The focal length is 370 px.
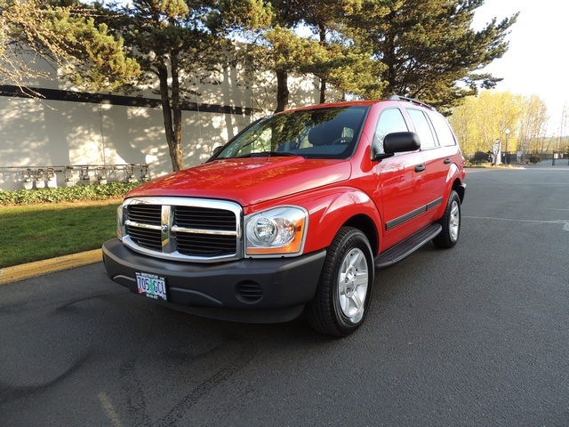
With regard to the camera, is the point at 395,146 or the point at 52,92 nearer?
the point at 395,146

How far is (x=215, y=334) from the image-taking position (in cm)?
310

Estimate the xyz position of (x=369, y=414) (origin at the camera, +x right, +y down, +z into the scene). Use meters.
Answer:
(0.49, 1.16, 2.12)

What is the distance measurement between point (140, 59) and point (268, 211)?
1087cm

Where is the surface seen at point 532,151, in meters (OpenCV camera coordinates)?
(50.27, -12.50, 74.75)

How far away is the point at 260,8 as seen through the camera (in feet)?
34.4

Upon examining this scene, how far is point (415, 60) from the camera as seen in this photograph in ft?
64.2

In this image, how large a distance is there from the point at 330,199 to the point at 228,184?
76 centimetres

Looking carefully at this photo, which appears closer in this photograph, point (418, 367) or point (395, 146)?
point (418, 367)

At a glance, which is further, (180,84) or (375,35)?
(375,35)

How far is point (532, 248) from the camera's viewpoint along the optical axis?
5477 mm

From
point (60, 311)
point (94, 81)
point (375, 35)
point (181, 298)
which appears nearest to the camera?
point (181, 298)

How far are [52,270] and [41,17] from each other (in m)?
5.01

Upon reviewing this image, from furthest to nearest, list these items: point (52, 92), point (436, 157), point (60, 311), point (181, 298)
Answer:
point (52, 92) → point (436, 157) → point (60, 311) → point (181, 298)

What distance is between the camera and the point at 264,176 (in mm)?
2748

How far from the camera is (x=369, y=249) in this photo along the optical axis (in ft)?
10.2

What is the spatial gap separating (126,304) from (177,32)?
29.2 ft

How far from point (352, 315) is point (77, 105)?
1300 cm

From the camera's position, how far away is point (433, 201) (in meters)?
4.71

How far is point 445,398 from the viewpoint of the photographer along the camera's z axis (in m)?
2.24

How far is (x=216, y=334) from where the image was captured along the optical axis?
10.2 ft

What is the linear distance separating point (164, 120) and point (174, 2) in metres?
5.20

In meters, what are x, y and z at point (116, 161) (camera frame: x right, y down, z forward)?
(-6.25, -1.93, 13.71)
